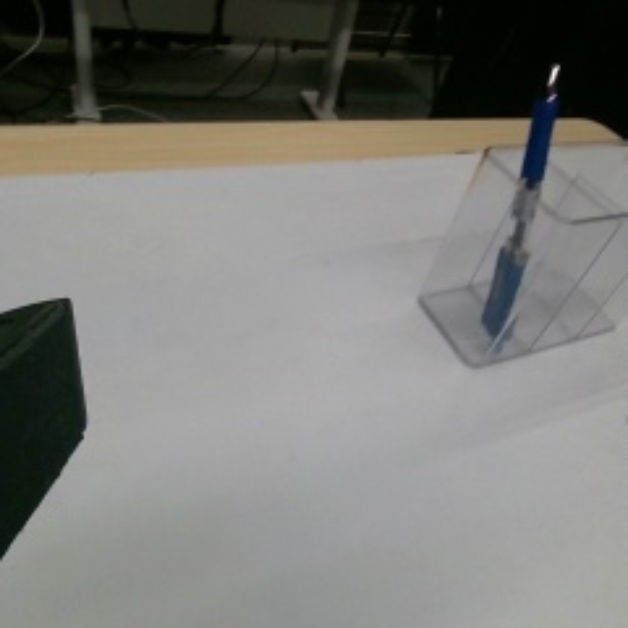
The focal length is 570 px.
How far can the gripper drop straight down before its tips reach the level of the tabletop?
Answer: about 144 millimeters
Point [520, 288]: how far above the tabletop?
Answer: about 59 millimeters
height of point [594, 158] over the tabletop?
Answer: about 93 millimeters
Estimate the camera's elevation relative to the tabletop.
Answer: about 220 millimeters
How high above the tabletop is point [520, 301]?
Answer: about 51 millimeters
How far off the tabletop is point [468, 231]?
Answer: about 64 millimeters
